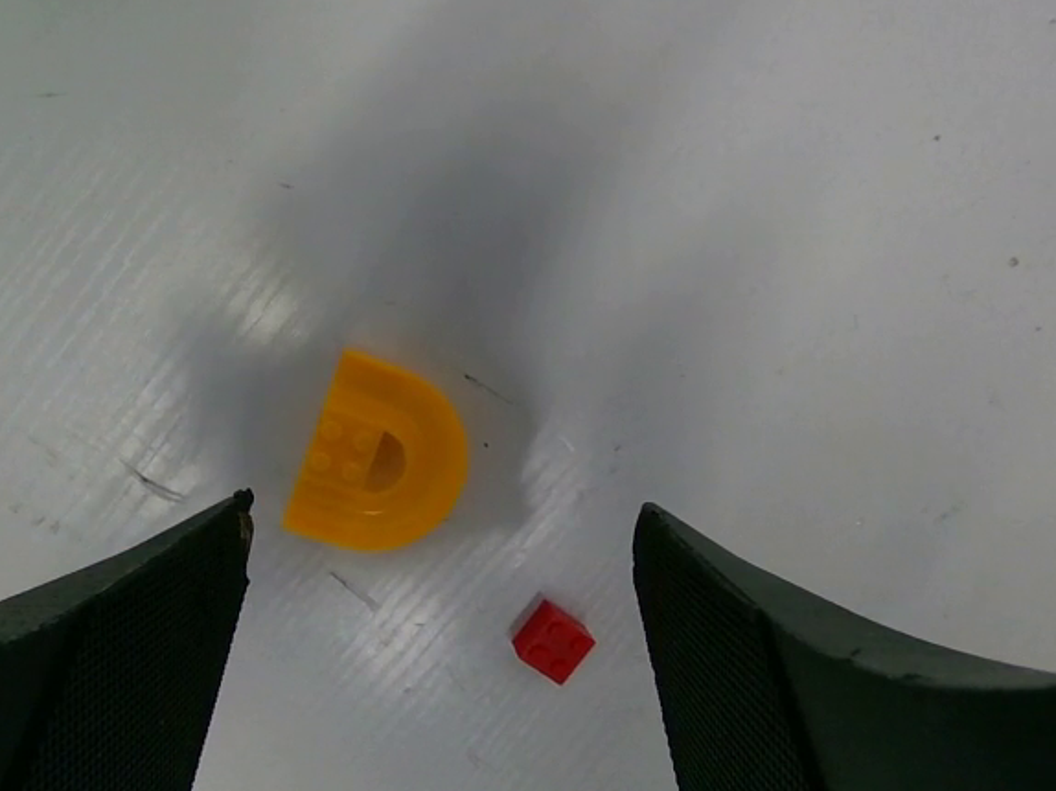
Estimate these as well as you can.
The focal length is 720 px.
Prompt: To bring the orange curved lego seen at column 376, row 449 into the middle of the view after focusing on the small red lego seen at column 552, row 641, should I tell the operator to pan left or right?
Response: left

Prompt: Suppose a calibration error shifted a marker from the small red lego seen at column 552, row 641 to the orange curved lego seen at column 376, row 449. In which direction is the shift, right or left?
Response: left

